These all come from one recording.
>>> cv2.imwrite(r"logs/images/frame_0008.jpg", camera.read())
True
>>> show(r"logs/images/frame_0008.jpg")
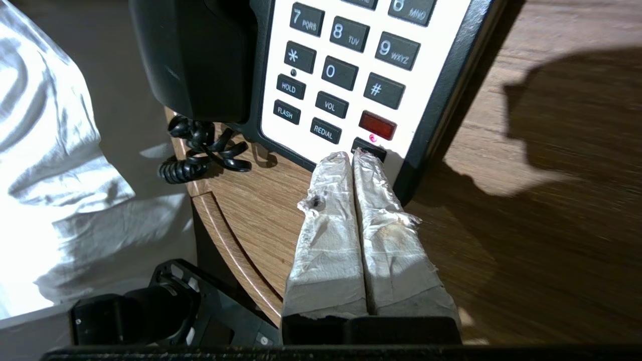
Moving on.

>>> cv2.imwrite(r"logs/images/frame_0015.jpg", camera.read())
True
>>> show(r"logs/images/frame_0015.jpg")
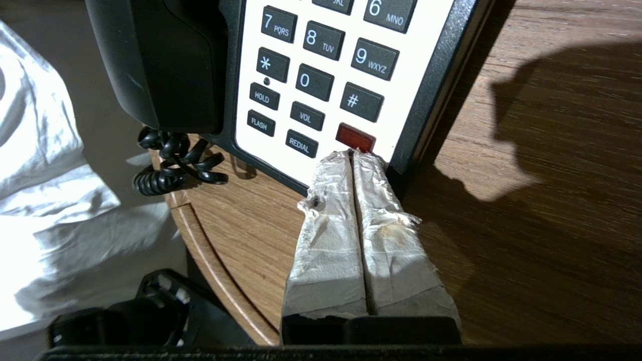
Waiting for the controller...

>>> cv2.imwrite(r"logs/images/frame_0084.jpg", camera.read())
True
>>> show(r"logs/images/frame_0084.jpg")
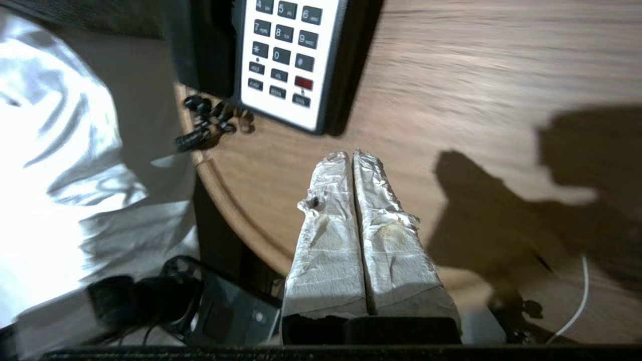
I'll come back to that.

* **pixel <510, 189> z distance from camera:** 7.6 inches
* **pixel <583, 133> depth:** 6.7 inches
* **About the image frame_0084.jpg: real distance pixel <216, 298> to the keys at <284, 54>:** 19.4 inches
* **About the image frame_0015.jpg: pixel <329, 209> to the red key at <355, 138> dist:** 1.4 inches
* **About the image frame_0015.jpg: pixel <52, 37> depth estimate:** 15.5 inches
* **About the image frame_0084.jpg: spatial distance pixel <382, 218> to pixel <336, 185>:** 0.8 inches
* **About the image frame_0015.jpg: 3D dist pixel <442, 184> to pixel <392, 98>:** 2.1 inches
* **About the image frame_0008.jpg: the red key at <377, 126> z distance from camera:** 4.9 inches
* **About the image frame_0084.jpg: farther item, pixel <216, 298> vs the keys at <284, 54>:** Pixel <216, 298>
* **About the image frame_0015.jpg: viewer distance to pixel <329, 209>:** 3.6 inches
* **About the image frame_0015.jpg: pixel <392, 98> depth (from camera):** 4.1 inches
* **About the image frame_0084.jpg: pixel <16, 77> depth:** 17.8 inches
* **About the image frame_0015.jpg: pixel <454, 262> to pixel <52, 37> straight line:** 20.3 inches
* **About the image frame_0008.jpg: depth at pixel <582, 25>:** 4.3 inches
